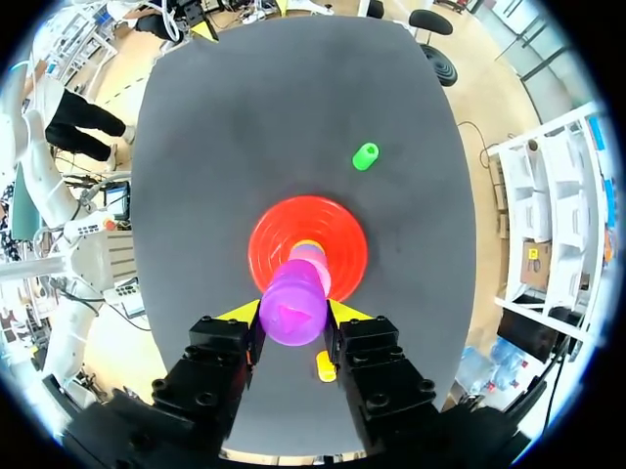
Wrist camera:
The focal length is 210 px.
Using depth, how far is point (265, 369) from point (235, 199)? Measure in m. Format: JSON
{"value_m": 0.305}

Need depth of point (168, 306) from the camera. Measure in m. Format: JSON
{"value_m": 0.319}

I'd like to know the distance between point (450, 203) and point (163, 238). Measure in m. Format: JSON
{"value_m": 0.513}

